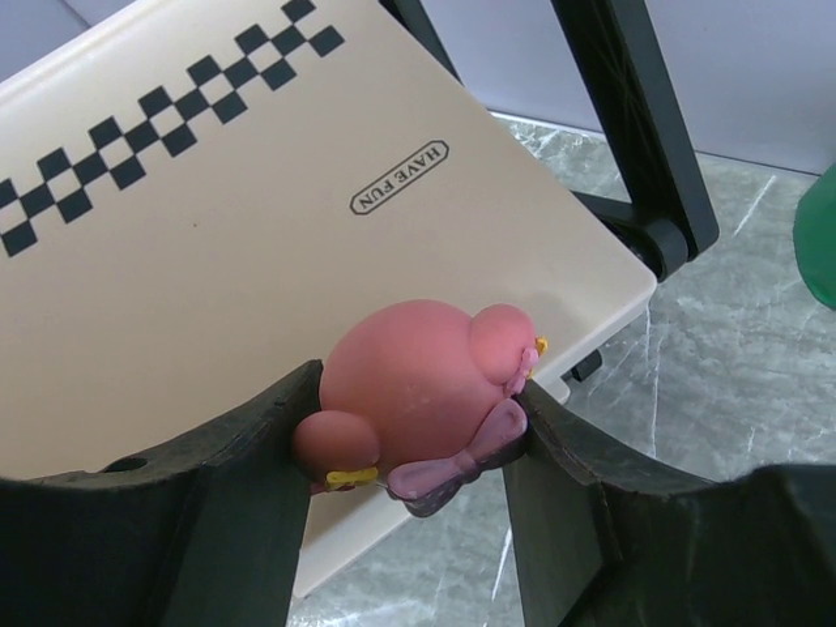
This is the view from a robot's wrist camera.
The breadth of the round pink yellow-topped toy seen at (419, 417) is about 5cm.
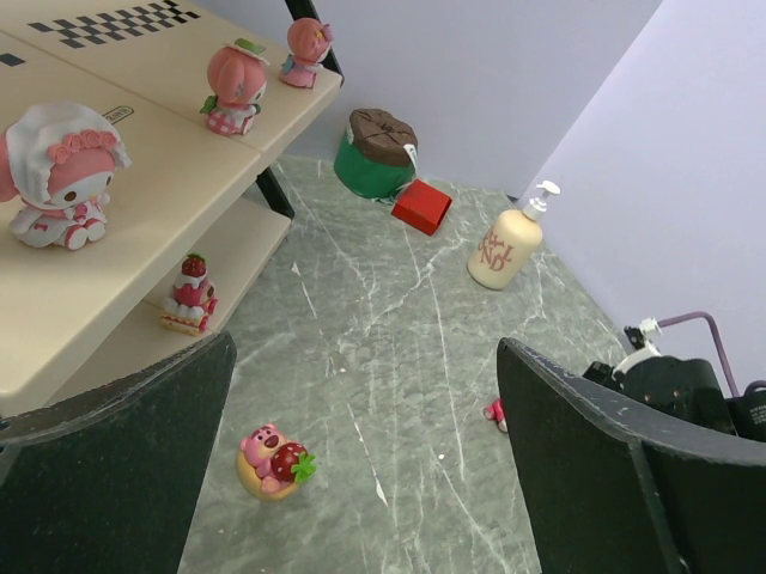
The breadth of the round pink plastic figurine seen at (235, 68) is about 4cm.
